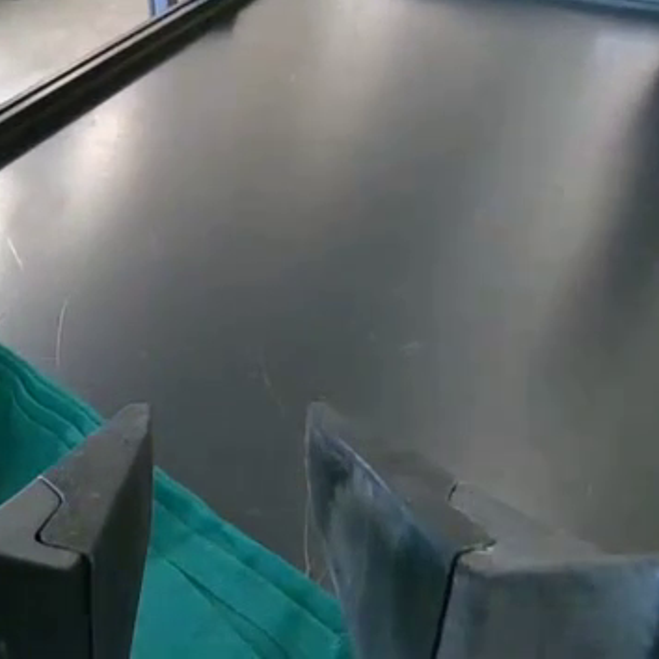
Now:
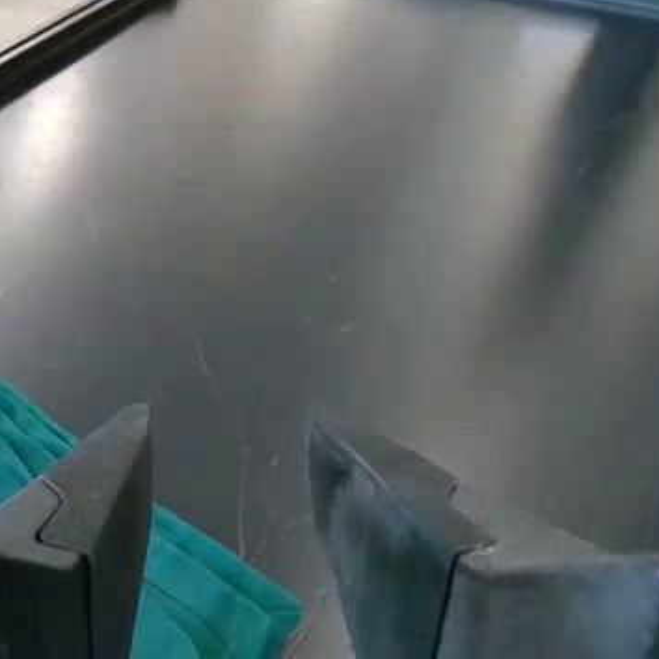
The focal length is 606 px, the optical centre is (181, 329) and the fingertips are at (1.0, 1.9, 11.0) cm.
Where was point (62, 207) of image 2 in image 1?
[122, 222]
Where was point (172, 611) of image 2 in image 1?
[238, 627]
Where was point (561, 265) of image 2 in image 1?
[640, 274]
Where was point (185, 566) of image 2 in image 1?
[251, 583]
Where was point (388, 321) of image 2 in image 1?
[452, 333]
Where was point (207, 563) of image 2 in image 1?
[274, 580]
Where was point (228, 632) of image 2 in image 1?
[294, 649]
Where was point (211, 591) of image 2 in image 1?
[278, 608]
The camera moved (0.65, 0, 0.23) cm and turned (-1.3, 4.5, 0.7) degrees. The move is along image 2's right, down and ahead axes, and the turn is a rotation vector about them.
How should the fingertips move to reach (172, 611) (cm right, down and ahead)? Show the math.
In image 1: (238, 627)
Lens distortion: small
Corrected for the turn = (238, 627) rotated by (1.3, -4.5, -0.7) degrees = (193, 608)
Shift in x = 193 − 172 = 21 px
Pixels from centre = 193 − 181 = 12 px
Depth = (focal length × move right − pixels from centre × move ahead) / shift = (606 × 0.65 − 12 × 0.23) / 21 = (393.9 − 2.76) / 21 = 391.14 / 21 = 18.6 cm
Right of the camera = (x − centre x) × depth / focal length = (172 − 181) × 18.6 / 606 = -0.3 cm
Down from the camera = (y − centre y) × depth / focal length = (611 − 329) × 18.6 / 606 = 8.7 cm
From the fingertips = (right, down, depth) − fingertips = (-0.3, 8.7, 18.6) − (1.0, 1.9, 11.0) = (-1.3, 6.8, 7.6) cm
Between the fingers? no
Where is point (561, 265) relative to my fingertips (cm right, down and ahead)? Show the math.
In image 1: (640, 274)
Lens distortion: small
Corrected for the turn = (640, 274) rotated by (1.3, -4.5, -0.7) degrees = (569, 258)
Shift in x = 569 − 561 = 8 px, too small to triangulate
Depth by eye ≈ 30.2 cm
Right of the camera ≈ 19.2 cm
Down from the camera ≈ -3.3 cm
From the fingertips = (right, down, depth) − fingertips = (19.2, -3.3, 30.2) − (1.0, 1.9, 11.0) = (18.2, -5.2, 19.2) cm
Between the fingers? no
